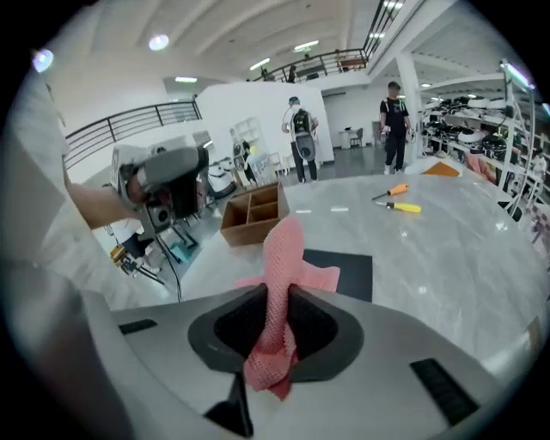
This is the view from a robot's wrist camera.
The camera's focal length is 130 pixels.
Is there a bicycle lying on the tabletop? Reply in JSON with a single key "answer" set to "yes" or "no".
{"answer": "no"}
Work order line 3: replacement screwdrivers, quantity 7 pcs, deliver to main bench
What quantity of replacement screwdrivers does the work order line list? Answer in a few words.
7 pcs
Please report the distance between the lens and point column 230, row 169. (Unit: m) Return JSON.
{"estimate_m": 3.70}
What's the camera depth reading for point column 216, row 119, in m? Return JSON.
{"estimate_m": 3.31}
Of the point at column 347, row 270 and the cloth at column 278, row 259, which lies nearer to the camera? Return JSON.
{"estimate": "cloth"}
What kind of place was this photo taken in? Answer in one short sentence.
It was taken in a large, bright indoor workspace with a railed upper level.
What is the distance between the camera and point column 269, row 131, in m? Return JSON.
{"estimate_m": 3.29}
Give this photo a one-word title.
Workshop
